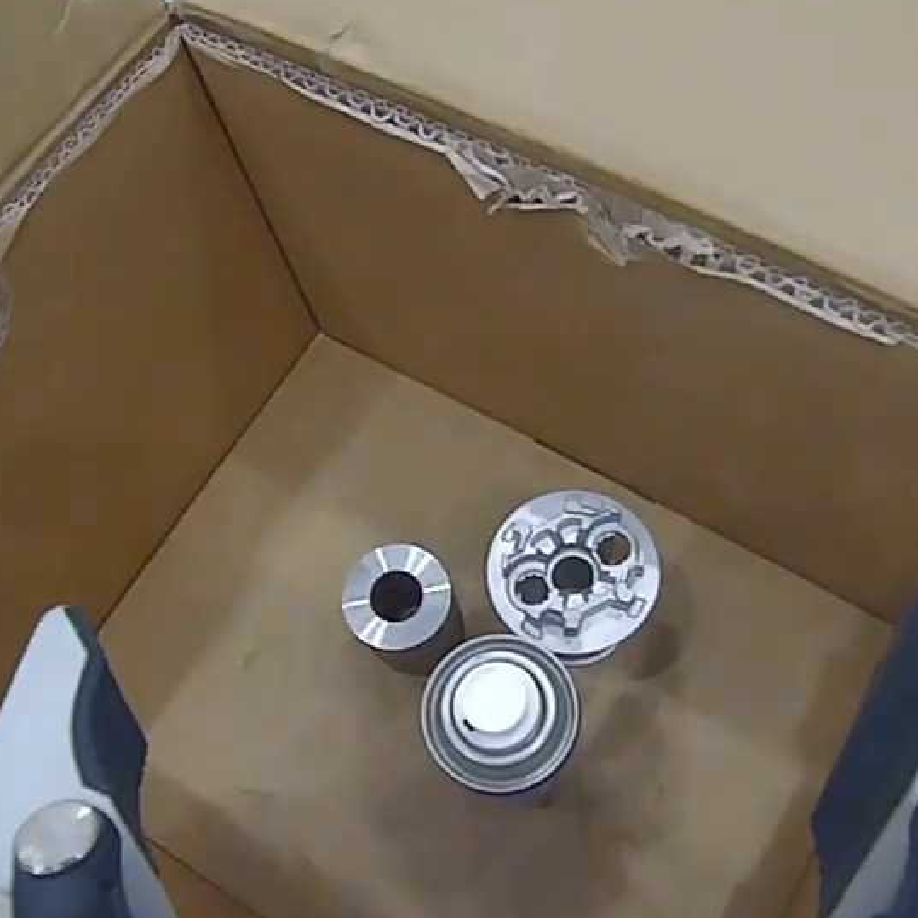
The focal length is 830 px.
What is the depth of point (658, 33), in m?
0.21
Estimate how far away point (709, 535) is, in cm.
33.9
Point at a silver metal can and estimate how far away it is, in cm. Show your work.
Position in the image: (503, 714)
Endpoints: (461, 784), (539, 647)
Size in pixels = √((539 - 461)² + (784 - 647)²) = 158 px
Physical size ≈ 4.8 cm
Depth = focal length · physical size / size in pixels = 830 · 4.8 / 158 = 25.2 cm
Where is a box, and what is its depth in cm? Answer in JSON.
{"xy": [760, 171], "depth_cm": 20.1}
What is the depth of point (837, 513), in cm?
27.5
